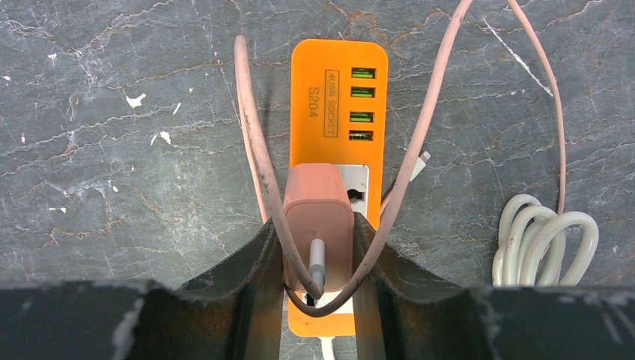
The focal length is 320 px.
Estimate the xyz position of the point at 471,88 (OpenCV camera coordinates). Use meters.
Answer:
(0.091, -0.057, 0.198)

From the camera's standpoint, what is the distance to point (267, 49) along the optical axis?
7.21 inches

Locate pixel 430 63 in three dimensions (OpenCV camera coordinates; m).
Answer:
(0.065, -0.071, 0.194)

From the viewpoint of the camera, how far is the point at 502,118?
204mm

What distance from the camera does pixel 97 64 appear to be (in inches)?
6.91

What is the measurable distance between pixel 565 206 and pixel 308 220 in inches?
7.64

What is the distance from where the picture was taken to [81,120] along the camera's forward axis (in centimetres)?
17.9

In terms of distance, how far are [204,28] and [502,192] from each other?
0.208 meters

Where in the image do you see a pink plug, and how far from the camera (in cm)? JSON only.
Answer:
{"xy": [318, 214], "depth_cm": 12.3}

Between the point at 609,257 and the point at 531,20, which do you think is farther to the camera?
the point at 609,257

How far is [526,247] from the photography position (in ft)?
0.631

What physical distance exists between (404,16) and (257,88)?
3.75 inches

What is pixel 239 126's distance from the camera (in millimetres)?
188

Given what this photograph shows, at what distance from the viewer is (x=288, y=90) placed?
7.39 inches

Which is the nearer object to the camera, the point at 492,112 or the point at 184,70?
the point at 184,70

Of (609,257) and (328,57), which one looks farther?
(609,257)

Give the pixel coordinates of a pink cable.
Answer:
[251,127]

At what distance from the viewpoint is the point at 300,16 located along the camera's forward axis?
0.598 ft

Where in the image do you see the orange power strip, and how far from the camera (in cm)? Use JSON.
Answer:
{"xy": [338, 98], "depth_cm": 15.8}

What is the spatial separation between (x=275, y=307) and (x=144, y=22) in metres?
0.168
